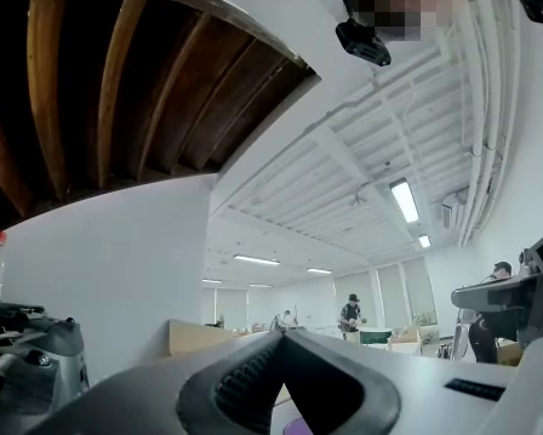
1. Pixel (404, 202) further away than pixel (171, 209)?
Yes.
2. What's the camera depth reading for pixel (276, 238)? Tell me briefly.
About 11.9 ft from the camera.
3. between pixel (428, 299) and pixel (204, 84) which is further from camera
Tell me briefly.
Pixel (428, 299), it's more distant.
